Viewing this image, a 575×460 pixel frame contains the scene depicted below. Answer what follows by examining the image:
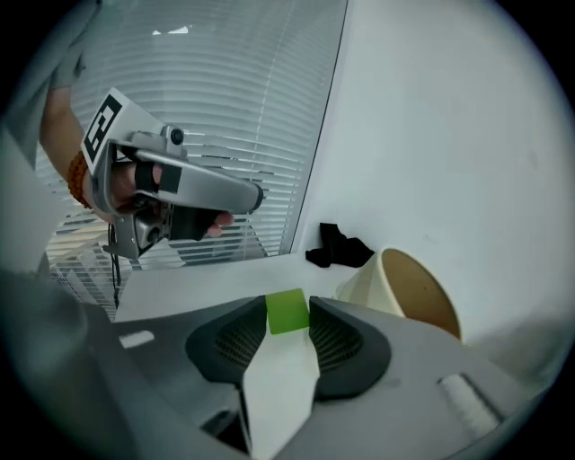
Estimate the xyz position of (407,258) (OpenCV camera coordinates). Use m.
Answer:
(0.207, 0.053, 0.187)

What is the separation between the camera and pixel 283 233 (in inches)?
18.16

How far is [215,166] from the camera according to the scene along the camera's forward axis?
278 mm

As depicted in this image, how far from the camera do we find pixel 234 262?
37.8 cm

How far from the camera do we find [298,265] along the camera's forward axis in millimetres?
432

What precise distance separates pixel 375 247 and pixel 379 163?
34.9 centimetres

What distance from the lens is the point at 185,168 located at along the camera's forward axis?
0.233 feet

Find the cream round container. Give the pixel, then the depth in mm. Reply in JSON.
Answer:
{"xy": [408, 289], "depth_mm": 189}

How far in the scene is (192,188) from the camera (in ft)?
0.252

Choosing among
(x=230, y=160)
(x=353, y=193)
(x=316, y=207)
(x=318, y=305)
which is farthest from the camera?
(x=353, y=193)

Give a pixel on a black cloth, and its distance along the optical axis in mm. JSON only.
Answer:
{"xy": [339, 247], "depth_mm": 495}

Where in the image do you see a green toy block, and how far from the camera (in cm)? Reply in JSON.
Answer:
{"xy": [289, 312], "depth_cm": 10.7}

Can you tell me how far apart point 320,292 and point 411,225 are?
1.316 ft

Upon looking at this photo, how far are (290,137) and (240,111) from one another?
0.460 ft

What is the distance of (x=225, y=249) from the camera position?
38.0cm

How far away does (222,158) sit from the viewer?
0.277 m

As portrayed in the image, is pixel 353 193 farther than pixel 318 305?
Yes

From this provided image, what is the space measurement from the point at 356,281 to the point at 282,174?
320 mm

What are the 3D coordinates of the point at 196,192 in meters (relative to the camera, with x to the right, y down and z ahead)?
(-0.061, -0.023, 0.078)

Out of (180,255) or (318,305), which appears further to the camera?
(180,255)
